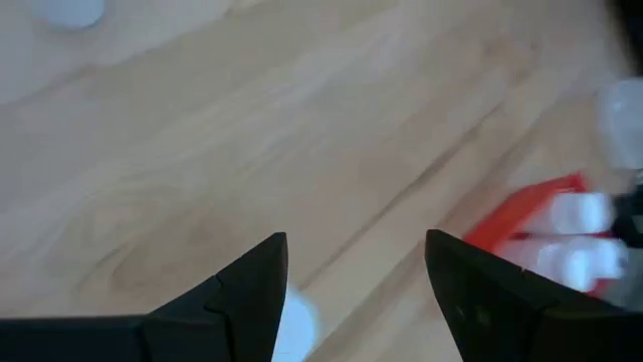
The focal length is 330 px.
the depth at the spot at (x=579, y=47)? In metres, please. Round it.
0.42 metres
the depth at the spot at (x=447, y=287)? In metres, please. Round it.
0.09 metres
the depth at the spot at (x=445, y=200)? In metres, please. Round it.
0.32 metres
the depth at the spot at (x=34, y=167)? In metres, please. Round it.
0.18 metres
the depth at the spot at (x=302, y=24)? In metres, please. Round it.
0.26 metres
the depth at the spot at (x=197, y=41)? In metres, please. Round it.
0.22 metres
